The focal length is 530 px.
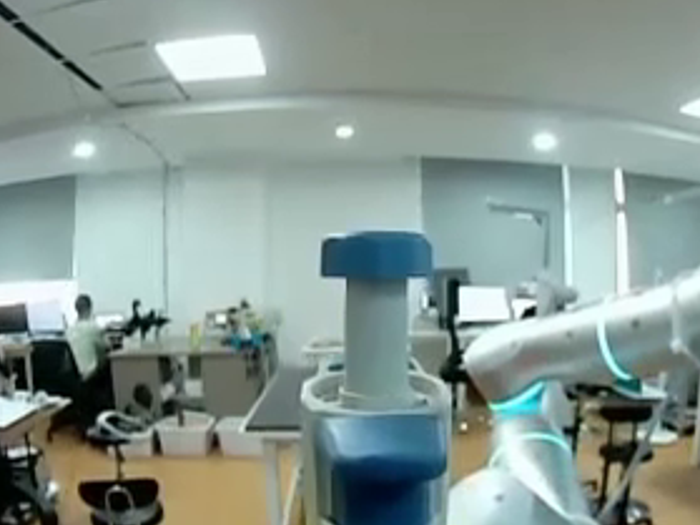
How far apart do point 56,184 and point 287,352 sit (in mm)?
3222

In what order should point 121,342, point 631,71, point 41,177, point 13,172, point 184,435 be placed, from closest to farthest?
point 631,71 < point 184,435 < point 121,342 < point 13,172 < point 41,177

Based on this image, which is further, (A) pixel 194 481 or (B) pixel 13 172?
(B) pixel 13 172

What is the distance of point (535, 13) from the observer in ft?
8.08

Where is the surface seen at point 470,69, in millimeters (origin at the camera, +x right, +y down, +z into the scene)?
(781, -1308, 3335)

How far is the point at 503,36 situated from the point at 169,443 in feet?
11.40

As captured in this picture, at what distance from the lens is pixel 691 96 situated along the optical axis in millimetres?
3270

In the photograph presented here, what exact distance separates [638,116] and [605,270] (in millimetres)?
2117

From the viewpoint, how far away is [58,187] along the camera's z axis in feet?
17.32

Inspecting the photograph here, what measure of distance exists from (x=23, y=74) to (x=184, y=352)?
236.8 centimetres

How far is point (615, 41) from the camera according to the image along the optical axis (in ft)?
8.66

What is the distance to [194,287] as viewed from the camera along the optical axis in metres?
5.25

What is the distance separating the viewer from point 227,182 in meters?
5.33

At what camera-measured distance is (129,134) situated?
13.473ft

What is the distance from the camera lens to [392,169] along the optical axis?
17.905 ft

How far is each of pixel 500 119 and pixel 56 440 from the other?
4.49 metres

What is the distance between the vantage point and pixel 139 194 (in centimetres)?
531.1

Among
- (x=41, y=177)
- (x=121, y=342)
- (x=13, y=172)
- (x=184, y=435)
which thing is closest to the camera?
(x=184, y=435)

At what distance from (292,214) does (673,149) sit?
3839 millimetres

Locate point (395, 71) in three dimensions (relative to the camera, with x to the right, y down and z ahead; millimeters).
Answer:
(291, -1291, 3421)

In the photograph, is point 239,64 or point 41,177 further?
point 41,177

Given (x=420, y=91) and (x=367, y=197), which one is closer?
(x=420, y=91)

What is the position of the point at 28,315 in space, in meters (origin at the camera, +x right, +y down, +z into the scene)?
(-3.559, 0.465, 5.118)
